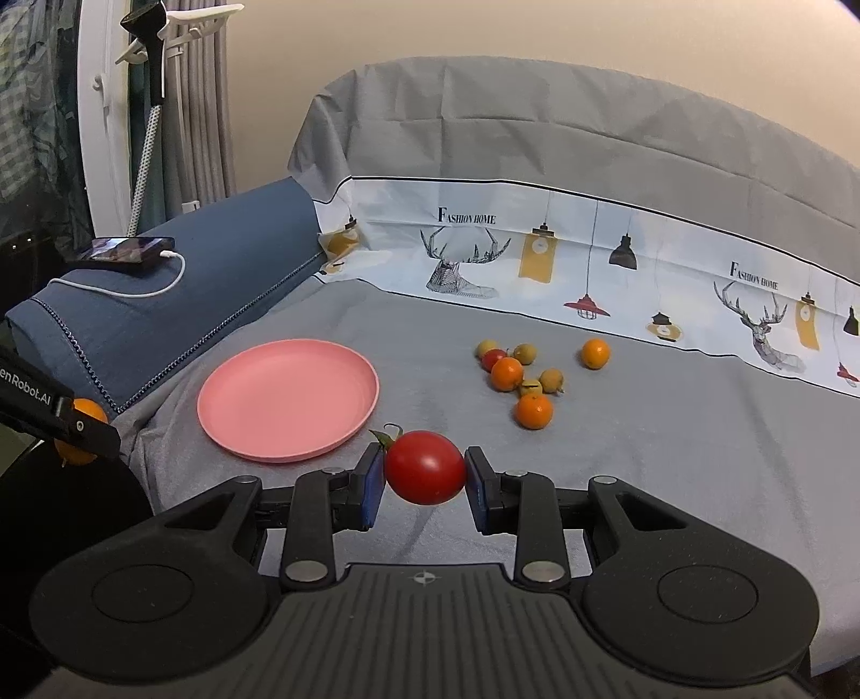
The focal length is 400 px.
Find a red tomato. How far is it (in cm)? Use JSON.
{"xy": [425, 469], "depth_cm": 12.6}
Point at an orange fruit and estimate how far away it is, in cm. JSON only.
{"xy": [532, 411], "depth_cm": 39.8}
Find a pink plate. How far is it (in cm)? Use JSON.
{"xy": [282, 401], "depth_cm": 41.6}
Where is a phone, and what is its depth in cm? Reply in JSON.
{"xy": [135, 253], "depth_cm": 36.3}
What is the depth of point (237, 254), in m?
0.509
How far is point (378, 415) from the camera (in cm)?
41.8
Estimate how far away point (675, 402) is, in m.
0.435
